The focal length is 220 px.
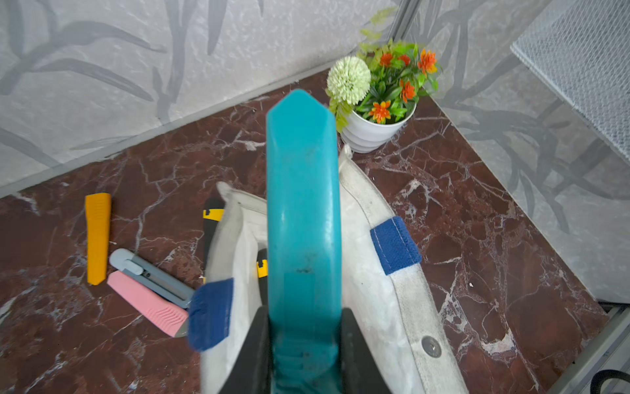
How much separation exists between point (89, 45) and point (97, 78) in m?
0.049

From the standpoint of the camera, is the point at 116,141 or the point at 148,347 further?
the point at 116,141

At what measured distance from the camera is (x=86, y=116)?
0.377 m

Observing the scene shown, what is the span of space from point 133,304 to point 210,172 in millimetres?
228

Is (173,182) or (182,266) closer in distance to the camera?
(182,266)

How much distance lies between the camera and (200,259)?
37.3 centimetres

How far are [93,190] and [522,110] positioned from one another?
32.59 inches

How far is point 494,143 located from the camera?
51.1 centimetres

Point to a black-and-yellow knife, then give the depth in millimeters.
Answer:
(211, 218), 377 millimeters

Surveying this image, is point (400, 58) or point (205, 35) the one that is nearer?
point (400, 58)

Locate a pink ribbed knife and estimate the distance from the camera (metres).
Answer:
[150, 304], 0.333 metres

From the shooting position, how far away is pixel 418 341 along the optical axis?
0.171 metres

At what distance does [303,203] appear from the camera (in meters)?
0.076

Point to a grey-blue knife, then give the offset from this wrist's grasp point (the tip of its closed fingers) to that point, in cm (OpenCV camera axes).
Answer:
(150, 273), offset (-26.1, 6.5, 25.6)

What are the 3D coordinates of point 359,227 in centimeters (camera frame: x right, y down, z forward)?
(4.5, 2.8, 21.4)

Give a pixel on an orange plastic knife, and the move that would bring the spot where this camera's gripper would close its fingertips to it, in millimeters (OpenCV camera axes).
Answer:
(98,235), offset (-350, 10, 262)

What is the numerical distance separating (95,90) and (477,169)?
0.731 meters

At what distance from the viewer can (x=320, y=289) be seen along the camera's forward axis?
0.254 ft

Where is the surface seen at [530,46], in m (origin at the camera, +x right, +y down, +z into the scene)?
(0.315, -0.203, 0.319)

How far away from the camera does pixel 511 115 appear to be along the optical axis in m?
0.463

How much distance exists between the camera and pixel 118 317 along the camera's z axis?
335 millimetres
